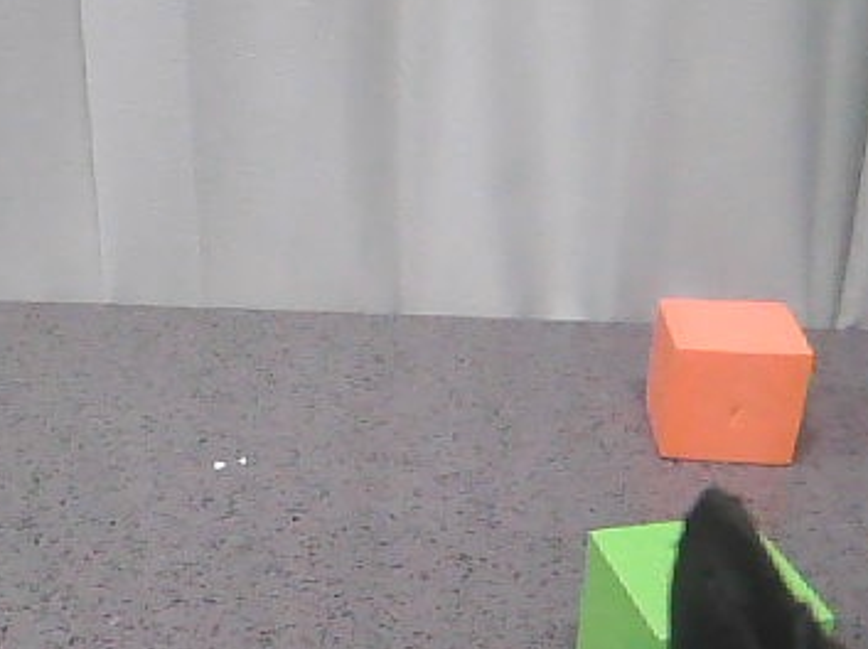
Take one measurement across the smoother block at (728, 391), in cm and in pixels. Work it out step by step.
True size ≈ 7.9 cm
Endpoints: (724, 461), (734, 302)
Apparent size = √((734 − 724)² + (461 − 302)²) = 159 px
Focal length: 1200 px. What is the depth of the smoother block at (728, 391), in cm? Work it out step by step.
Distance = focal length × true size / apparent size = 1200 × 7.9 / 159 = 59.6 cm
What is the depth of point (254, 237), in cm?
72.7
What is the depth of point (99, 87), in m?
0.691
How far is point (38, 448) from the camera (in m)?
0.597
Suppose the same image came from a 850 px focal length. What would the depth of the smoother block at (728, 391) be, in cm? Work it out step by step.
Distance = focal length × true size / apparent size = 850 × 7.9 / 159 = 42.2 cm
